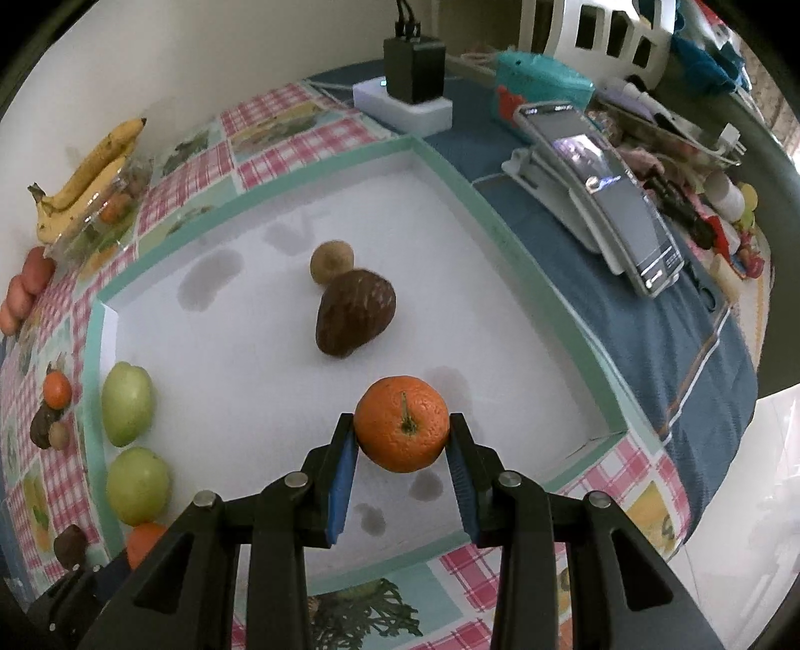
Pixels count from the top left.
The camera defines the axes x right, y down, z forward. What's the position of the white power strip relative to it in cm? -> (2.5, -20.1, 21.9)
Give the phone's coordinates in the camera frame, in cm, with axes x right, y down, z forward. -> (14.8, -8.9, 15.3)
